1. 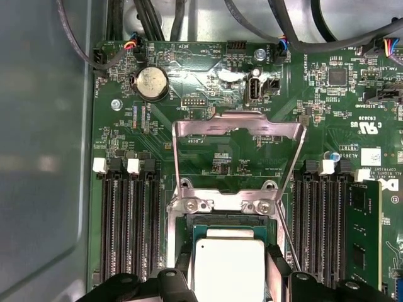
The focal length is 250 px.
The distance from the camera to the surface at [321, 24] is 16.8 centimetres.
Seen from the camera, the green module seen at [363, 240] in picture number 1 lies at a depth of 14.0 centimetres.
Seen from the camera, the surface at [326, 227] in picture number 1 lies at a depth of 15.7 centimetres.
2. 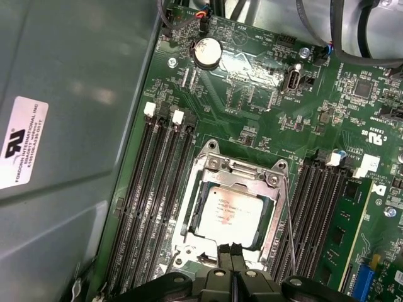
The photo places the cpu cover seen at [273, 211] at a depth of 18.9 centimetres.
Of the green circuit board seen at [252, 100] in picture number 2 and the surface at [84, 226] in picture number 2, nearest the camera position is the surface at [84, 226] in picture number 2.
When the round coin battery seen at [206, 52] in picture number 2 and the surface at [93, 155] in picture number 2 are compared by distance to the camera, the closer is the surface at [93, 155] in picture number 2.
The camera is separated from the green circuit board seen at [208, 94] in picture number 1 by 16.5 centimetres.
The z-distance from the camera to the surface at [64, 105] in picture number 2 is 10.0 centimetres.
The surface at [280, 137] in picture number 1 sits 16.3 centimetres from the camera.
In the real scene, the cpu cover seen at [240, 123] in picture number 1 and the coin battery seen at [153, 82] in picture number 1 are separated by 6.2 centimetres, point to point.
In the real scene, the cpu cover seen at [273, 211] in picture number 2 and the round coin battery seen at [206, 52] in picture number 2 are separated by 12.9 centimetres, point to point.
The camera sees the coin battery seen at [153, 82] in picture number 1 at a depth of 16.0 centimetres.
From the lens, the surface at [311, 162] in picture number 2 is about 18.2 centimetres away.
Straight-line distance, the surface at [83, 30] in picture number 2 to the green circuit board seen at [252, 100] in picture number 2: 12.6 centimetres.
